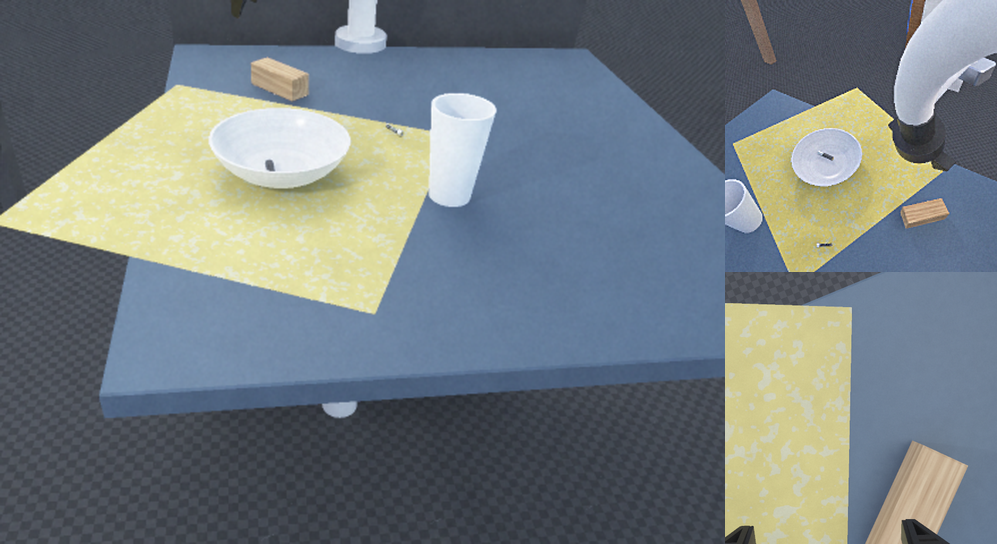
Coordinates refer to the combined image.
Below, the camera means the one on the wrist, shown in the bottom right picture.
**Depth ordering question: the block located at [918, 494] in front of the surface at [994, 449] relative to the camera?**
Yes.

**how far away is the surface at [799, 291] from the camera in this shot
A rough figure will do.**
The picture puts the surface at [799, 291] at a depth of 1.21m.

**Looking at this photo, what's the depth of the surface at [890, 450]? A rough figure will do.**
The depth of the surface at [890, 450] is 0.28m.

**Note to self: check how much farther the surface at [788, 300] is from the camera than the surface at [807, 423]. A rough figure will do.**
Along the optical axis, the surface at [788, 300] lies beyond the surface at [807, 423] by 0.93m.

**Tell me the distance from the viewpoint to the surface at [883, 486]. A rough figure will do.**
The surface at [883, 486] is at a depth of 0.28m.

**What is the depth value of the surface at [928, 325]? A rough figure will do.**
From the lens, the surface at [928, 325] is about 0.29m away.

